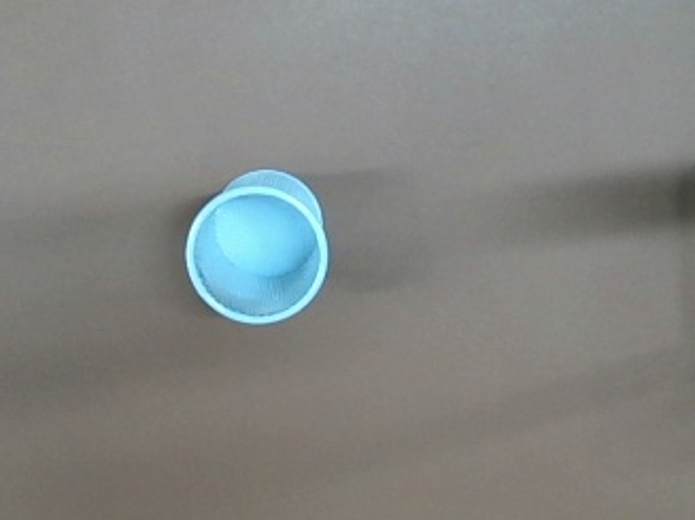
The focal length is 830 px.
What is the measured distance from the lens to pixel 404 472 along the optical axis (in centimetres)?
65.6

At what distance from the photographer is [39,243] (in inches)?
23.67

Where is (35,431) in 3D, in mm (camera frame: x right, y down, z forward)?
(-250, 138, 637)

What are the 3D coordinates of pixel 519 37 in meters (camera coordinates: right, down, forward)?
(0.118, -0.154, 0.580)

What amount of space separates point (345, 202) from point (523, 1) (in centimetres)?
18.5

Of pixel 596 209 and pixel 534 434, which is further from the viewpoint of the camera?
pixel 534 434

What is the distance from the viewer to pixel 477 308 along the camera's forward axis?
62.6 cm

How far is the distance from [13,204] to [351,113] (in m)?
0.26

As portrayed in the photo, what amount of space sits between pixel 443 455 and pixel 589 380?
0.13m

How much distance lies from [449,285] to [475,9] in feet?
0.65

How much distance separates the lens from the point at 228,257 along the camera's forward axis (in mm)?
601

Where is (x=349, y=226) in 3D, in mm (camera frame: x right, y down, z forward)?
(1, -25, 607)

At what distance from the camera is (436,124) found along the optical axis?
0.59m

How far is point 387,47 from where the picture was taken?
57.8 cm

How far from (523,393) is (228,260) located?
24.9 cm

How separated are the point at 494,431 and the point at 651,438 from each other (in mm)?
123

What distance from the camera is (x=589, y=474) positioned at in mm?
662

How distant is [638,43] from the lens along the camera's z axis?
58.4cm

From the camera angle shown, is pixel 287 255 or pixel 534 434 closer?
pixel 287 255

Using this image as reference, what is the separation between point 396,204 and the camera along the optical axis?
0.60 m
